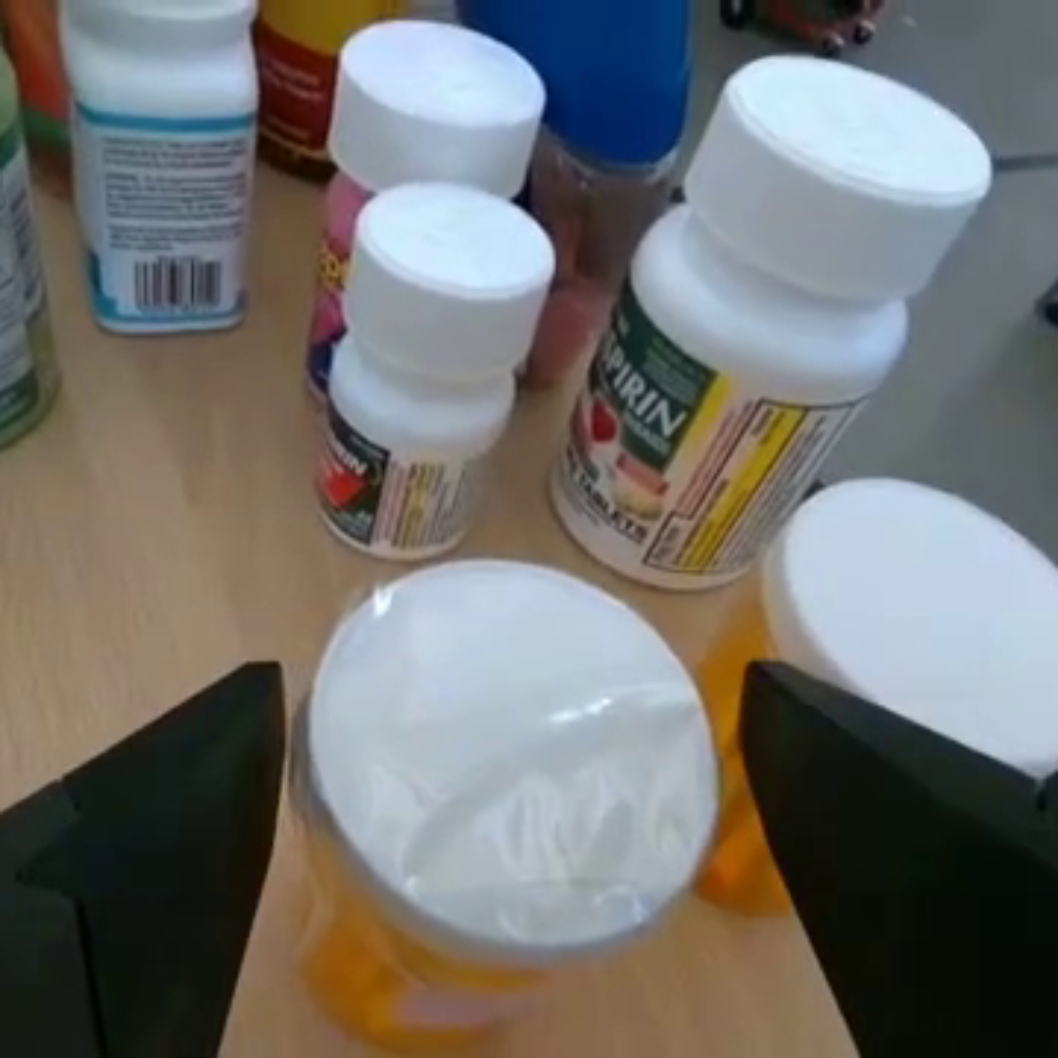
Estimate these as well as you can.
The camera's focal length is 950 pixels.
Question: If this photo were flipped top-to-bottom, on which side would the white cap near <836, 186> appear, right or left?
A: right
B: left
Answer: A

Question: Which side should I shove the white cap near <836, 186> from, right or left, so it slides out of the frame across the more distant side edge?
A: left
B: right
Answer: B

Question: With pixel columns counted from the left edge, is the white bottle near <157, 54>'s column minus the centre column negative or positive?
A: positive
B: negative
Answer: B

